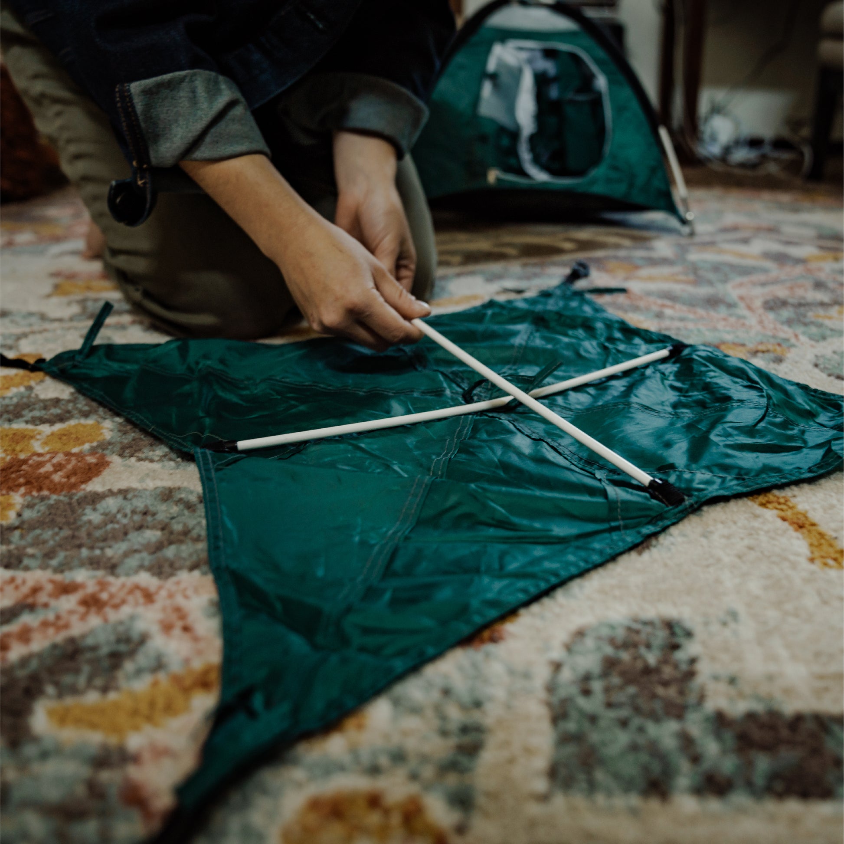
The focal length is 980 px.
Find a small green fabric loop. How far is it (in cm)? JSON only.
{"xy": [94, 330], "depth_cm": 97.2}
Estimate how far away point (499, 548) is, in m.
0.717
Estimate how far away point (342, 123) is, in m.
1.073
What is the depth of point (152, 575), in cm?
71.1
